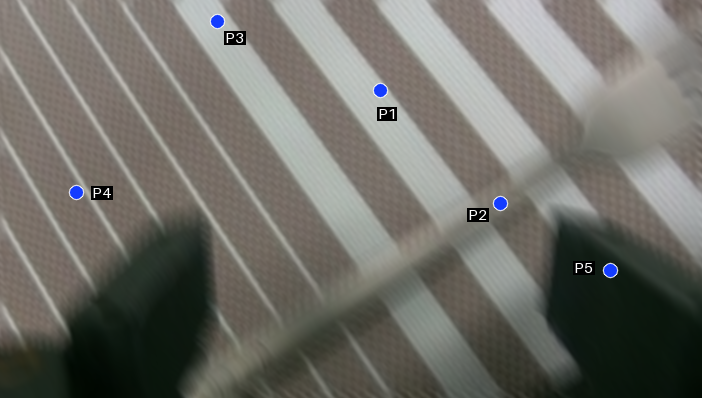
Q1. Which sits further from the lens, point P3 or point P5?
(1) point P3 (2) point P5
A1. 1

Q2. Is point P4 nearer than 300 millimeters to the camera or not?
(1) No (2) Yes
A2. 2

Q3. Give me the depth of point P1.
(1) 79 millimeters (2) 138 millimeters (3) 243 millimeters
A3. 2

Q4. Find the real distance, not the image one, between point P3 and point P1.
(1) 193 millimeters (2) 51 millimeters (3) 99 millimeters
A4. 2

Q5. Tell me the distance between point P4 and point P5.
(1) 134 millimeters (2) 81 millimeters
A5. 1

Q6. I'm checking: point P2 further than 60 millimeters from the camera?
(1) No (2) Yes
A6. 2

